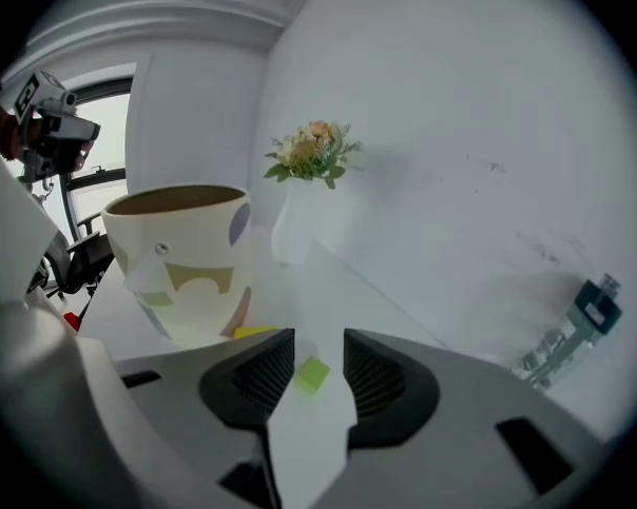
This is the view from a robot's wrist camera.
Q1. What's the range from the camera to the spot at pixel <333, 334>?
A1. 24.2cm

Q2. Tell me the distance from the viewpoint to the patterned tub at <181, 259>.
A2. 11.0cm

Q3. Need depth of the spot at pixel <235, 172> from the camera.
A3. 118.4cm

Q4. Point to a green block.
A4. <312, 376>

